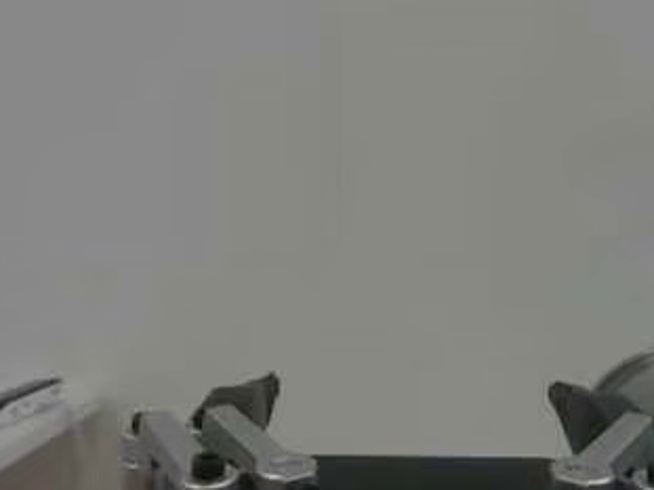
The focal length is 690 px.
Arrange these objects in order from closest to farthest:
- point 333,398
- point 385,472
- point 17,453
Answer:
point 385,472, point 17,453, point 333,398

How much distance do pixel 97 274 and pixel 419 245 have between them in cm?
33.1

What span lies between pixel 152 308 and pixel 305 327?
160mm

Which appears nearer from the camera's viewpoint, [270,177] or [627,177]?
[627,177]

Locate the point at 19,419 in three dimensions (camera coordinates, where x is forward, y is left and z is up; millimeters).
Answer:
(661, 278, -158)

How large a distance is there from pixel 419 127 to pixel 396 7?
11.6cm

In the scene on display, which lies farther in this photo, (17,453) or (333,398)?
(333,398)

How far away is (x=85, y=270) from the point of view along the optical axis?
733mm

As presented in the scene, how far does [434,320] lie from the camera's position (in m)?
0.661

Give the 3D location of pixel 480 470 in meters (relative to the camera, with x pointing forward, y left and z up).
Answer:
(0.170, -0.038, -0.056)

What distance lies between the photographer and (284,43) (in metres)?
0.675

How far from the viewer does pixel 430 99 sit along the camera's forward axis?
2.127ft

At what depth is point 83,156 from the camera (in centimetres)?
72.7

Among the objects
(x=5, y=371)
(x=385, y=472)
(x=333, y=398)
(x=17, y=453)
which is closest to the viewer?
(x=385, y=472)

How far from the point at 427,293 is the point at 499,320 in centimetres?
7.2

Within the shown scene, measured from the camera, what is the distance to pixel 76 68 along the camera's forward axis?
722mm

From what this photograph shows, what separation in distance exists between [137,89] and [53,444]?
0.375 meters

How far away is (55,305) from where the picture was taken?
74.2 centimetres

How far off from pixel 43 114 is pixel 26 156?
0.154 feet

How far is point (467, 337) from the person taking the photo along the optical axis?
25.79 inches

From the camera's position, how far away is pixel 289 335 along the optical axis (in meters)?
0.692

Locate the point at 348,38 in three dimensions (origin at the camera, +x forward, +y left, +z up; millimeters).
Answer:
(661, -21, 198)

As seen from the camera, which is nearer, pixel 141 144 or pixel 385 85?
pixel 385 85
